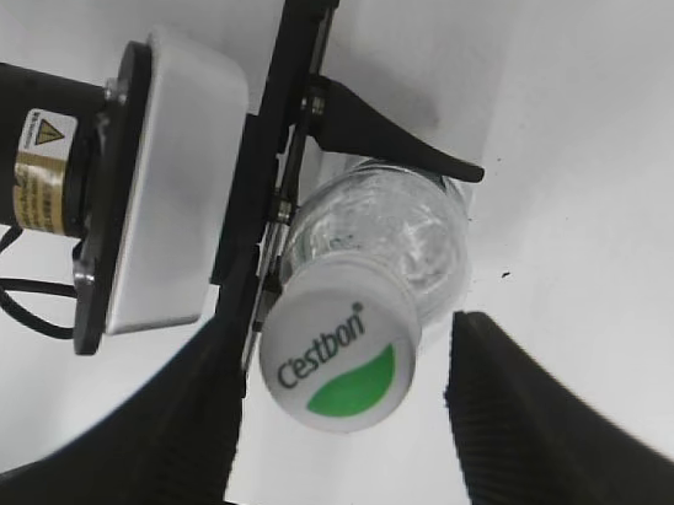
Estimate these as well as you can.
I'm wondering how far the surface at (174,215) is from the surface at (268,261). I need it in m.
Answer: 0.092
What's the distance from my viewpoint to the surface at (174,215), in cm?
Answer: 13.8
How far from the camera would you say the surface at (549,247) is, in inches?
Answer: 11.7
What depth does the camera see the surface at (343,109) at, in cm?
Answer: 20.5
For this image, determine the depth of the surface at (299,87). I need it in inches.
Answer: 8.3
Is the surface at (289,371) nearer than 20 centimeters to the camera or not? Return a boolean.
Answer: True
